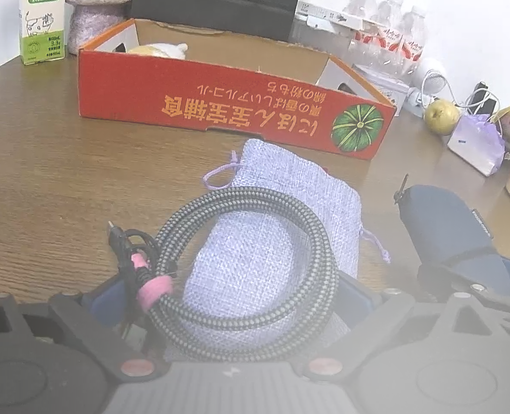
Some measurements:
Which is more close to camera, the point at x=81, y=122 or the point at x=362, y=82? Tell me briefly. the point at x=81, y=122
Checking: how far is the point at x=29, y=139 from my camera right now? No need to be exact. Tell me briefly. I'd estimate 24 cm.
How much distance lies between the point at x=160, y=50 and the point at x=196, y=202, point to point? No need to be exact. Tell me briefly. roughly 23 cm
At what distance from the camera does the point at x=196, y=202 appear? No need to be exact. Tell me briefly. Around 16 cm.
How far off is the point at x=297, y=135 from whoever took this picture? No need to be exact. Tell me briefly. Approximately 32 cm.
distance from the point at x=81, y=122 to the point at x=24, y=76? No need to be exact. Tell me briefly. Just about 19 cm.
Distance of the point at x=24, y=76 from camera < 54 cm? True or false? True
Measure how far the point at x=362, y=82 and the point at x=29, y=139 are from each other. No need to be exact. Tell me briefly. It comes to 39 cm.
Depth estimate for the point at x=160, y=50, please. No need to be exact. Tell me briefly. The camera is 30 cm from the point at x=160, y=50.
